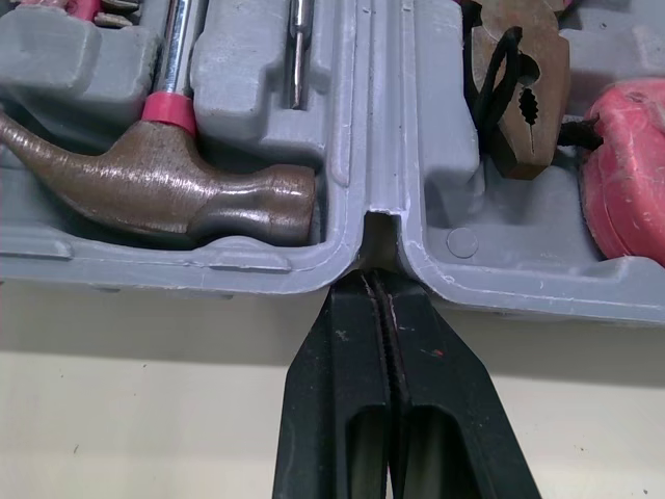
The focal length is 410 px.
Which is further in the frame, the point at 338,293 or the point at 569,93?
the point at 569,93

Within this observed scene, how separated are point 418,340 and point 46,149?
0.083 metres

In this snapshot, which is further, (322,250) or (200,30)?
(200,30)

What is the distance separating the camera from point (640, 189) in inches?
3.53

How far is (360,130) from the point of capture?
0.297ft

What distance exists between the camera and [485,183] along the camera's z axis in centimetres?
10.2

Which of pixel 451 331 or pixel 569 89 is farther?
pixel 569 89

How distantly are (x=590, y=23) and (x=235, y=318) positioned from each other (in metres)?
0.125

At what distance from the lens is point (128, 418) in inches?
3.38

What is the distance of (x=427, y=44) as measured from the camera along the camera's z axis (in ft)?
0.334

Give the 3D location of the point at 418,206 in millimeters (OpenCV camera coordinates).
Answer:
(19, -9, 87)

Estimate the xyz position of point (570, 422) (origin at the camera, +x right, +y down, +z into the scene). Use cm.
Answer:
(5.4, 3.9, 9.1)

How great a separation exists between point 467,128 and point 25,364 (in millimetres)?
112

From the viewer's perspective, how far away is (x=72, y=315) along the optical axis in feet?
0.290

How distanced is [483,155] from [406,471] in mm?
77

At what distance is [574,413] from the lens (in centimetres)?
9.1

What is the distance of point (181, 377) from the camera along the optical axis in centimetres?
8.8

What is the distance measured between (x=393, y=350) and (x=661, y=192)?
0.237ft

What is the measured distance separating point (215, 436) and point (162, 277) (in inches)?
1.41

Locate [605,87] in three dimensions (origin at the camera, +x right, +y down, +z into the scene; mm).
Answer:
(73, -43, 106)

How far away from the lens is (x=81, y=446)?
0.084 m
